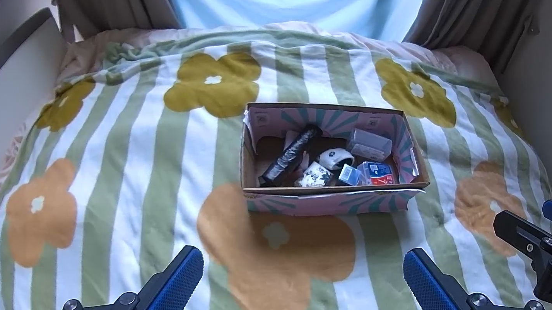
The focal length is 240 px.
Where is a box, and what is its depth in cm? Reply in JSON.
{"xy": [268, 123], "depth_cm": 45.4}
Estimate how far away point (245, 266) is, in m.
0.366
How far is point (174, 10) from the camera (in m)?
0.634
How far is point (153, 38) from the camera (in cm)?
61.0
